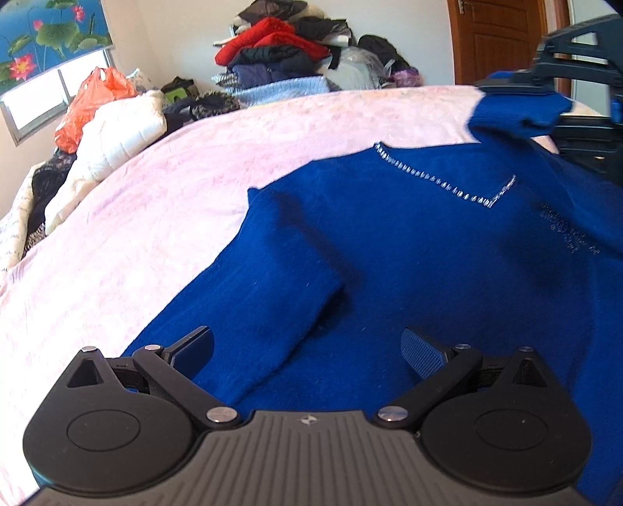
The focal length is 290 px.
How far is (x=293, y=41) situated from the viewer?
1410 mm

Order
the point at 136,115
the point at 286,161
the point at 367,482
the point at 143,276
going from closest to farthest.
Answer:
the point at 367,482, the point at 143,276, the point at 286,161, the point at 136,115

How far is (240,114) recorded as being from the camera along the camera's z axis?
2.186ft

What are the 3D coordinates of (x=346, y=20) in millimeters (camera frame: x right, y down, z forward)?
(300, -1868, 1686)

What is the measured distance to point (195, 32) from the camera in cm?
190.3

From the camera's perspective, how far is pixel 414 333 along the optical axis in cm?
11.8

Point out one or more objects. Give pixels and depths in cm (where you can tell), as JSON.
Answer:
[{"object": "orange plastic bag", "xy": [90, 104], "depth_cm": 72.4}, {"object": "window", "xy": [42, 101]}, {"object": "wooden door", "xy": [502, 39]}, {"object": "pink bed cover", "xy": [175, 187], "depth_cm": 41.8}, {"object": "white puffy jacket", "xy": [113, 148], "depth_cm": 61.8}, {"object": "royal blue sweater", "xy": [409, 249], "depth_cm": 21.2}]

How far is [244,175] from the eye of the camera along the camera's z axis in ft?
1.27

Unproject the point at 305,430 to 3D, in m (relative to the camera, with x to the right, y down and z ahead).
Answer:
(-0.001, 0.037, 0.055)

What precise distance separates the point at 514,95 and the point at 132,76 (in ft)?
8.41

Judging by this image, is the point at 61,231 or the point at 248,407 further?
the point at 61,231

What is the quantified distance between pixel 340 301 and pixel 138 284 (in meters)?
0.21

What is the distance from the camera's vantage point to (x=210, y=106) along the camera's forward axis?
736 mm

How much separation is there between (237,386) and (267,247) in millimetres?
110

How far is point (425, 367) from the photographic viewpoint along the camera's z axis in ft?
0.34

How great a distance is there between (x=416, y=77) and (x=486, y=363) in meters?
2.26

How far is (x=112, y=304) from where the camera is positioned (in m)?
0.25

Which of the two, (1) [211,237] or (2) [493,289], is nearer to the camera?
(2) [493,289]
